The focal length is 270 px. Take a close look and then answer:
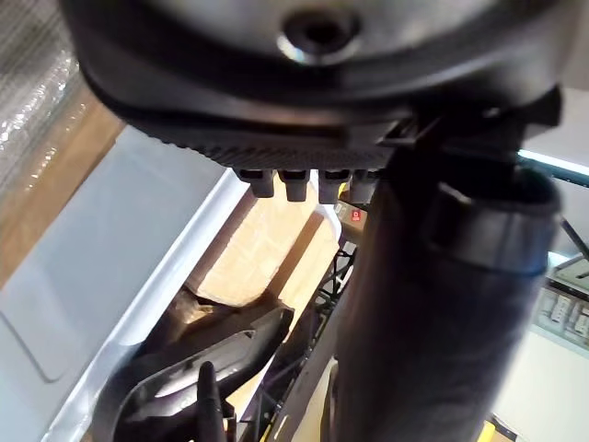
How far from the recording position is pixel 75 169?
50.3cm

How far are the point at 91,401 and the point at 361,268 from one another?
365 millimetres

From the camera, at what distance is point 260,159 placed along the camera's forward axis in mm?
72

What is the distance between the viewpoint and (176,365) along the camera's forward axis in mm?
300

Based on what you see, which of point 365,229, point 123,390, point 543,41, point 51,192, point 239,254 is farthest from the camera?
point 51,192

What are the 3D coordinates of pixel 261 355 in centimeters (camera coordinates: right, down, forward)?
(-8.1, 20.9, 49.3)

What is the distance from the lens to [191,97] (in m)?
0.046

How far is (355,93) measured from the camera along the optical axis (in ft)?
0.145

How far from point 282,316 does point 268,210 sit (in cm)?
20.8

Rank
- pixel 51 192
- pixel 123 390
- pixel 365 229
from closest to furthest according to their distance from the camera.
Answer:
pixel 365 229 < pixel 123 390 < pixel 51 192

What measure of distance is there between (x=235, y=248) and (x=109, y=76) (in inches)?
12.50

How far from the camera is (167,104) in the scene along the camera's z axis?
0.048 metres

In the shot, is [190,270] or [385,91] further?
[190,270]

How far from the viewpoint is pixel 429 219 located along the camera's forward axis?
4.7 cm

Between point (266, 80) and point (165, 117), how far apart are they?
2.1 cm

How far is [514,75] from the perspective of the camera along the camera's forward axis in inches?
1.69

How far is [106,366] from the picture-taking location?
0.289m

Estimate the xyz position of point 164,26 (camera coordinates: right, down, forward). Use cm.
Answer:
(-2.1, -3.1, 3.9)

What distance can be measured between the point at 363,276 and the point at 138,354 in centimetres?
33.5

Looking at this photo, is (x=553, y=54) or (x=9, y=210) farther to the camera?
(x=9, y=210)

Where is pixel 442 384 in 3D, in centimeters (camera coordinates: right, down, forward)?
(2.5, 2.7, 5.2)

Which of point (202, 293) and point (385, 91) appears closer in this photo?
point (385, 91)

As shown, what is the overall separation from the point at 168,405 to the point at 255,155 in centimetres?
37.5
